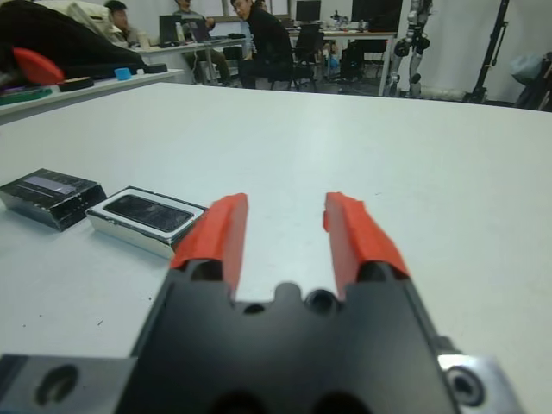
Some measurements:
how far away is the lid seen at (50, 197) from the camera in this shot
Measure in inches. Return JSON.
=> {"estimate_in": 9.6}
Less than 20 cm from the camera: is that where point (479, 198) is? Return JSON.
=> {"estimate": false}
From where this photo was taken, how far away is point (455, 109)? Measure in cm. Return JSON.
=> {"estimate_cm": 52.5}
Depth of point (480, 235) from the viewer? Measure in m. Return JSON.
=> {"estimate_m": 0.214}
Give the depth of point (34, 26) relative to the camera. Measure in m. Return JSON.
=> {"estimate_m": 0.868}
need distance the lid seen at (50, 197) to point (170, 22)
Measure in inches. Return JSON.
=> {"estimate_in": 116.8}
